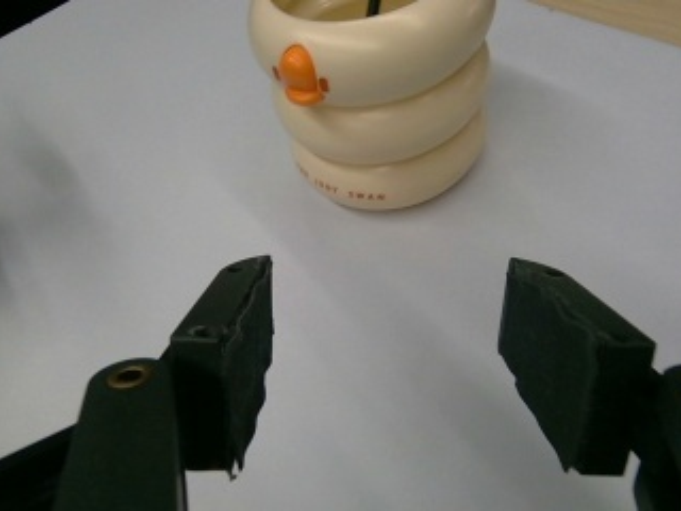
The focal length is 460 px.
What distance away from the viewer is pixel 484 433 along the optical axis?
6.80 inches

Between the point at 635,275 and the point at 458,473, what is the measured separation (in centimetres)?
11.0

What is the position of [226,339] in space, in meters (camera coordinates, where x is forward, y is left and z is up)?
(0.071, 0.017, -0.013)

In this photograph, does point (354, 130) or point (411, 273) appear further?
point (411, 273)

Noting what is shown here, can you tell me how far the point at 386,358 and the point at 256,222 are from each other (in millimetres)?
106

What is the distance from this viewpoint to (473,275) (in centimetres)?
20.8

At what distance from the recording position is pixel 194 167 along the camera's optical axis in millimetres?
287

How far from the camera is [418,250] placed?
0.22 metres

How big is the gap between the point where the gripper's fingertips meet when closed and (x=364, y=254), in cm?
11.4

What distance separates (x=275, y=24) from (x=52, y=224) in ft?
0.68

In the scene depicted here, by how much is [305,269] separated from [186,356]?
6.30 inches

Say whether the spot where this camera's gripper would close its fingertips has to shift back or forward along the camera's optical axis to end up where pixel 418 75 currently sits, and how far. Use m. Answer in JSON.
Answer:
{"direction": "forward", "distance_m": 0.056}

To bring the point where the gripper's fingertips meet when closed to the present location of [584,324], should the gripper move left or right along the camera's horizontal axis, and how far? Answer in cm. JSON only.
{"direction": "right", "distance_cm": 2.9}

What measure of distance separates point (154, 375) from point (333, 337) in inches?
5.66

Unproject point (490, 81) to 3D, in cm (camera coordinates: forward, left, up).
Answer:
(27.3, -8.9, 10.3)

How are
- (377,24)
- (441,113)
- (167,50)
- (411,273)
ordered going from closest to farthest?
(377,24)
(441,113)
(411,273)
(167,50)

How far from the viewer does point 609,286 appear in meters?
0.19

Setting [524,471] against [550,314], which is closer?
[550,314]

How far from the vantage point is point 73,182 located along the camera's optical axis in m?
0.31

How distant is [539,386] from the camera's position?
84mm

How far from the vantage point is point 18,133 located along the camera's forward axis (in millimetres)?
351

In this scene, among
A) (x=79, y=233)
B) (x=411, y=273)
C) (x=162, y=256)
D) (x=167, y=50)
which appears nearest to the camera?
(x=411, y=273)

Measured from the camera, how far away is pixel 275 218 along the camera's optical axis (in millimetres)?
250

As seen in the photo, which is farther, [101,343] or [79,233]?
[79,233]

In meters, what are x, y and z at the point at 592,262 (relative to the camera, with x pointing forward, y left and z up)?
(0.199, -0.109, -0.003)

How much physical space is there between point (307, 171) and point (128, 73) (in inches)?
8.70

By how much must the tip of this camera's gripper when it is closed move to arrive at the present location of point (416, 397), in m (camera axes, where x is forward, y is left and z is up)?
(0.073, -0.021, -0.050)
